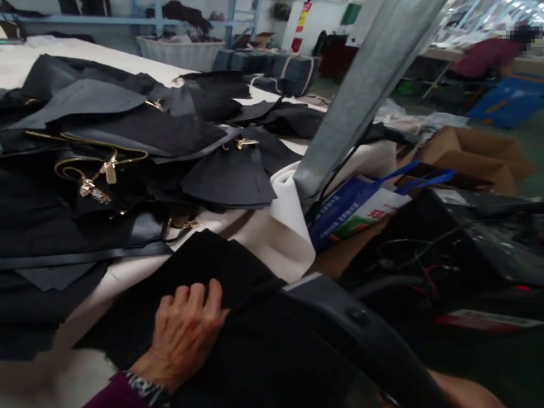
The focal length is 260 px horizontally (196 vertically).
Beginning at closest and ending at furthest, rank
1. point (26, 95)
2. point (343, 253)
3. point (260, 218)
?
point (260, 218), point (26, 95), point (343, 253)

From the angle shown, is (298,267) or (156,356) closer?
(156,356)

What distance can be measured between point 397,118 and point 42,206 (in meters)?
2.057

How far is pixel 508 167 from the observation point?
1.599 metres

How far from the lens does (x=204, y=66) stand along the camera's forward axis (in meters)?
3.138

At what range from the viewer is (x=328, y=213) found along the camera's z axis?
3.147ft

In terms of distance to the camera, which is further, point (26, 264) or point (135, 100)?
point (135, 100)

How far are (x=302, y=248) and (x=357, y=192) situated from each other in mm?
545

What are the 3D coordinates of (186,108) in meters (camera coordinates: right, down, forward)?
(-0.228, -0.340, 0.639)

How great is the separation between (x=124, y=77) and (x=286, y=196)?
589mm

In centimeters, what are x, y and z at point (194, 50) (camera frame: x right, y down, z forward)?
(-91.0, -241.6, 282.8)

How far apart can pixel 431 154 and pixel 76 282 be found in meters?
1.979

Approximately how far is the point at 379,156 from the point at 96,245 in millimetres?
996

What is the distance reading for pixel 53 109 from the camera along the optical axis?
39.1cm

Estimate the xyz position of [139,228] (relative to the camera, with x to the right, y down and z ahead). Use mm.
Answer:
(-185, 46, 332)

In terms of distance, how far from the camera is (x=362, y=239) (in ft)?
3.156

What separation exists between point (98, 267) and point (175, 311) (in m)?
0.119

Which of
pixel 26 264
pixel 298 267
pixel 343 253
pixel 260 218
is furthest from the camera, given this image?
pixel 343 253

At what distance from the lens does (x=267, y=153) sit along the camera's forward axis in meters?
0.610

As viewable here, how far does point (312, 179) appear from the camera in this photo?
46.2 centimetres

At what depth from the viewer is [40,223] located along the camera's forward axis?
29.4 centimetres

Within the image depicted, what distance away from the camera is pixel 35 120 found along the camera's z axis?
0.358 meters
